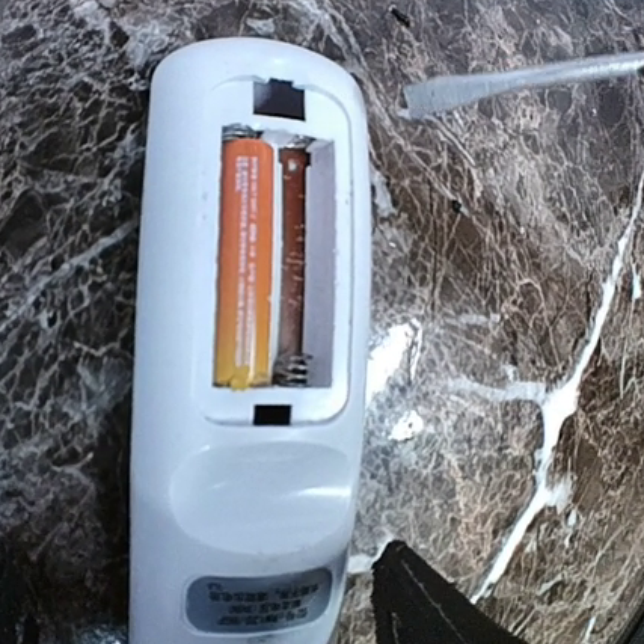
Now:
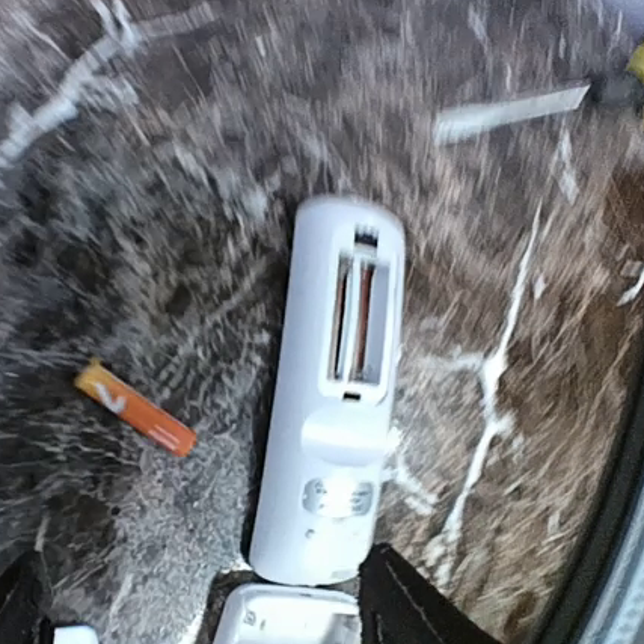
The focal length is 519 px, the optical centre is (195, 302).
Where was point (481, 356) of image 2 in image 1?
[543, 388]
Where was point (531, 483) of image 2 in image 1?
[574, 579]
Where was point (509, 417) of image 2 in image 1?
[567, 483]
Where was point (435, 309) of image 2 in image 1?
[483, 302]
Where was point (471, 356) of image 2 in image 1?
[527, 386]
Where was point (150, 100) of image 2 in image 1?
out of view
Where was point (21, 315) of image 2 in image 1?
out of view
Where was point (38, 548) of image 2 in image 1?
out of view
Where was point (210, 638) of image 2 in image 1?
out of view
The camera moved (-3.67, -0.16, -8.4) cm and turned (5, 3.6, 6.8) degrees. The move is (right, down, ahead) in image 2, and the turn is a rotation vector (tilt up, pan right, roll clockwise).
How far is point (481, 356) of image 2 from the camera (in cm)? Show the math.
Same point in image 1: (543, 388)
Lens distortion: too large to triangulate
Estimated depth: about 20.8 cm
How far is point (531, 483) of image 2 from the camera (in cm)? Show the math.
Same point in image 1: (574, 579)
Lens distortion: too large to triangulate
Estimated depth: about 20.4 cm
